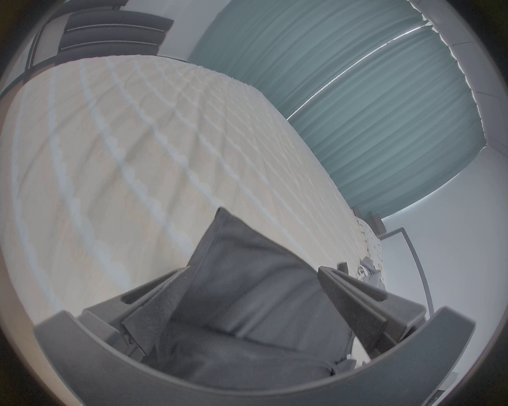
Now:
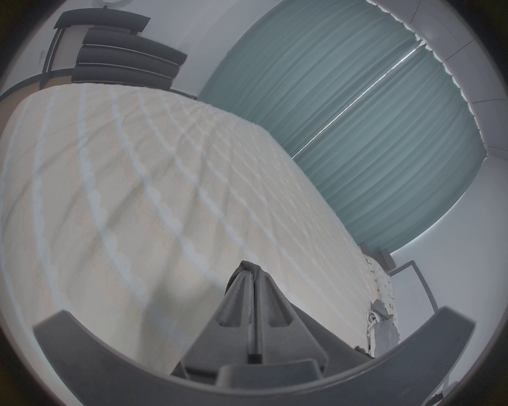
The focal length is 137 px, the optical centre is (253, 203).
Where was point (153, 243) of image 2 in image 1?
[164, 172]
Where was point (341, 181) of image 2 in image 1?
[335, 144]
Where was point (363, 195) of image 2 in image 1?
[357, 159]
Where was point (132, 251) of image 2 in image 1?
[147, 178]
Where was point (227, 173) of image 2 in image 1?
[223, 125]
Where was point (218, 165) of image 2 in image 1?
[214, 117]
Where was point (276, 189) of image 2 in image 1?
[269, 142]
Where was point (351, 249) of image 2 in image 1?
[342, 208]
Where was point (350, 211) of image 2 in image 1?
[344, 174]
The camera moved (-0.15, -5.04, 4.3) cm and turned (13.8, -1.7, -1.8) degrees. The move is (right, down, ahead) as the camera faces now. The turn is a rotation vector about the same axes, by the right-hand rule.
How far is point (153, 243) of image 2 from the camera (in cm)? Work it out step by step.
Same point in image 1: (164, 172)
Lens distortion: too large to triangulate
Depth ≈ 13.4 cm
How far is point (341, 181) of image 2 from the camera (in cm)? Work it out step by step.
Same point in image 1: (335, 144)
Lens distortion: too large to triangulate
Depth ≈ 128.0 cm
